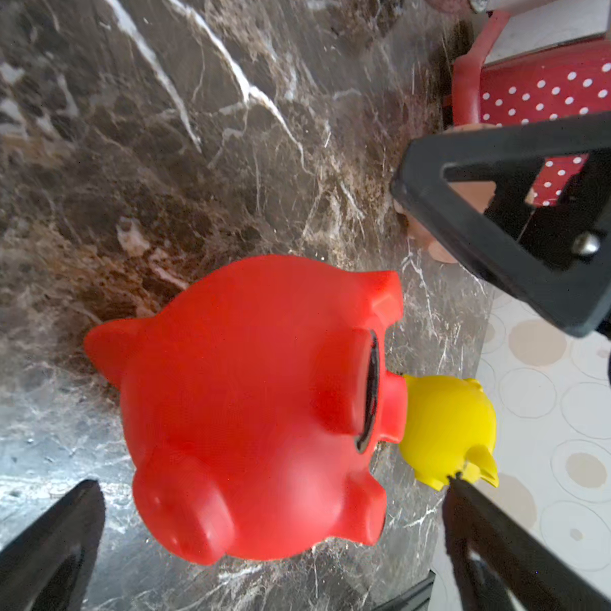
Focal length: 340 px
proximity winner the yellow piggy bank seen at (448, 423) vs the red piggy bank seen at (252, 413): red piggy bank
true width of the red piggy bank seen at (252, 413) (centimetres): 11.1
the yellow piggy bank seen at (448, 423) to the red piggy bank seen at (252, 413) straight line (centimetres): 35.3
